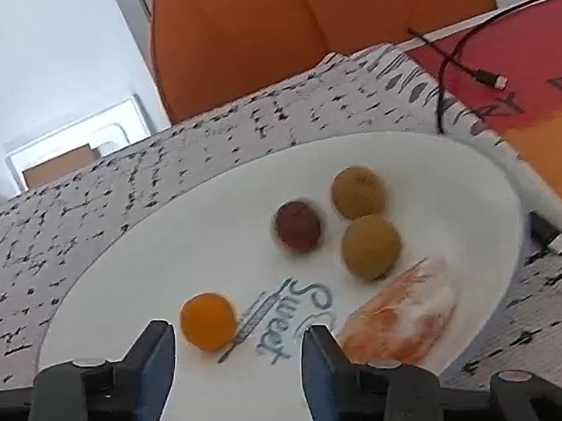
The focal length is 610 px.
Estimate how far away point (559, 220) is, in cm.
23.1
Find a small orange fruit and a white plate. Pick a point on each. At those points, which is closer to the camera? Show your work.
Small orange fruit: pixel (206, 316), depth ≈ 25.0 cm
White plate: pixel (238, 412), depth ≈ 21.8 cm
Depths: 21.8 < 25.0
Answer: white plate
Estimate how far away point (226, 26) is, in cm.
78.1
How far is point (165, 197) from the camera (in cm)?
43.2
